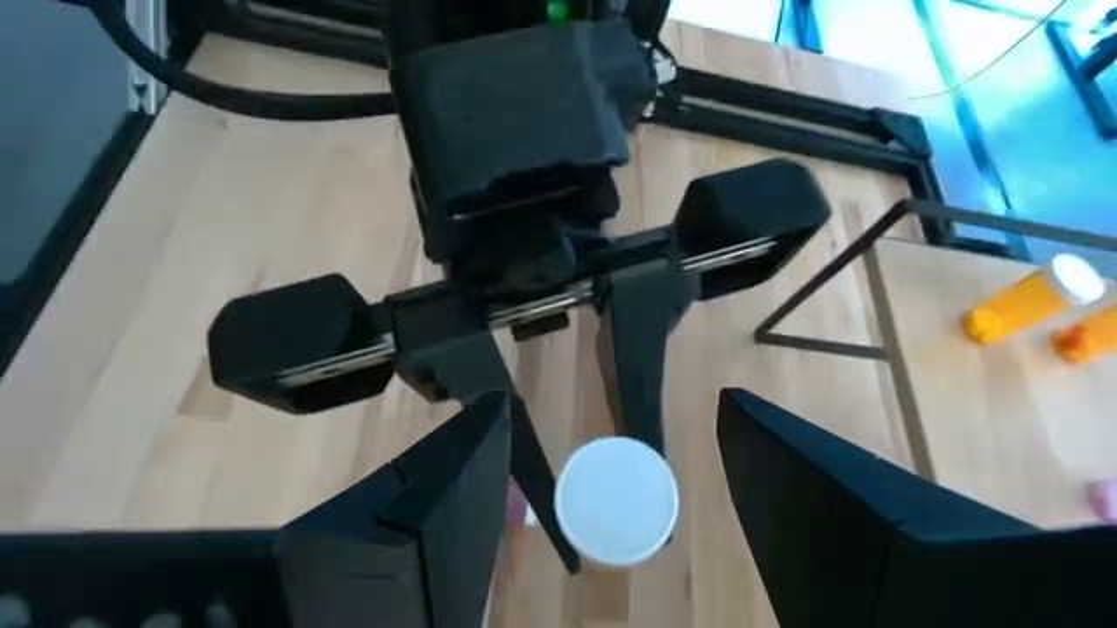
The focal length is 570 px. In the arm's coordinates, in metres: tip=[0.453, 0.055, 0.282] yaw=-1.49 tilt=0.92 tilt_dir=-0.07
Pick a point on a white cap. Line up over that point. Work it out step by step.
White cap: pixel (618, 487)
Going straight down, the gripper lands at: (605, 434)
Offset right in the picture: about 0.002 m
Offset up in the picture: about -0.011 m
Picture right, in the arm's axes = (cos(yaw), sin(yaw)) = (cos(-1.49), sin(-1.49)) = (0.081, -0.997)
Picture up, in the arm's axes = (-sin(yaw), cos(yaw)) = (0.997, 0.081)
Move = offset right * picture right + offset up * picture up = 0.002 * (0.081, -0.997) + (-0.011) * (0.997, 0.081) = (-0.011, -0.003) m
New position = tip + move = (0.453, 0.055) + (-0.011, -0.003) = (0.442, 0.052) m
Distance to move = sqrt((-0.011)^2 + (-0.003)^2) = 0.011 m
Lined up already (within 0.02 m)? 0.011 < 0.02, so yes
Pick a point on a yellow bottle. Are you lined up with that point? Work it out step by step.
Yellow bottle: pixel (1065, 286)
Going straight down, the gripper lands at: (605, 434)
Offset right in the picture: about 0.257 m
Offset up in the picture: about 0.117 m
Picture right, in the arm's axes = (cos(yaw), sin(yaw)) = (cos(-1.49), sin(-1.49)) = (0.081, -0.997)
Picture up, in the arm's axes = (-sin(yaw), cos(yaw)) = (0.997, 0.081)
Move = offset right * picture right + offset up * picture up = 0.257 * (0.081, -0.997) + 0.117 * (0.997, 0.081) = (0.137, -0.247) m
New position = tip + move = (0.453, 0.055) + (0.137, -0.247) = (0.590, -0.192) m
Distance to move = sqrt(0.137^2 + (-0.247)^2) = 0.282 m
Lined up (within 0.02 m)? 0.282 >= 0.02, so no
